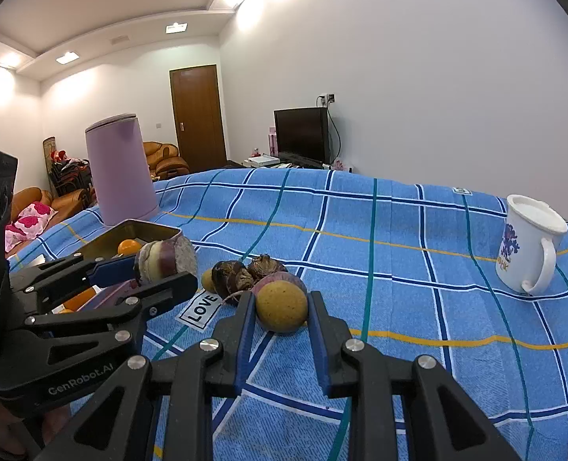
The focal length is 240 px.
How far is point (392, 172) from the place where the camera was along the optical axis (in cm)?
141.7

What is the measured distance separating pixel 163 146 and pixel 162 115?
2.365 feet

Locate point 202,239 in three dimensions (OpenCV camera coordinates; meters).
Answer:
(-0.122, 0.013, 0.349)

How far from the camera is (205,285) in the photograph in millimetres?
241

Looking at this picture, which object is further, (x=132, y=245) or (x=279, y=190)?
(x=279, y=190)

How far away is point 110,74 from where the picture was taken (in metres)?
2.747

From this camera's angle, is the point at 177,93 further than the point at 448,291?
Yes

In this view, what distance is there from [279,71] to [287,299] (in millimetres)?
2659

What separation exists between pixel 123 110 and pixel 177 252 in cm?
456.7

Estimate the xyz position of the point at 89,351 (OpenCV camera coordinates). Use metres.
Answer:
(-0.075, 0.046, 0.062)

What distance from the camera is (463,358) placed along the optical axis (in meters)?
0.137

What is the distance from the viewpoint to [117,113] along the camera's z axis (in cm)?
311.7

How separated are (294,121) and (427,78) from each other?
1238mm

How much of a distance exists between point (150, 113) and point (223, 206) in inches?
168.12

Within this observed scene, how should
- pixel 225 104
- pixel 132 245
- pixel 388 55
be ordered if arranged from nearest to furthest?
pixel 132 245 < pixel 388 55 < pixel 225 104

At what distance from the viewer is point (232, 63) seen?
3.129 m

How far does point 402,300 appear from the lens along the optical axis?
8.33 inches

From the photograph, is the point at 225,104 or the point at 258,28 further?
the point at 225,104

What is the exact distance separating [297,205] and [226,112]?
431.3cm

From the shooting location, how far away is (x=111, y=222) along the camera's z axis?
0.410m

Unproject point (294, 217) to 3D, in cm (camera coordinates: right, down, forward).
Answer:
(1.7, -2.0, 38.0)

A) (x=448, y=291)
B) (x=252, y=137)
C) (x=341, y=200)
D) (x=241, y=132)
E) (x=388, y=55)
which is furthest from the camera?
(x=241, y=132)

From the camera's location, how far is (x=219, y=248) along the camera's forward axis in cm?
32.5
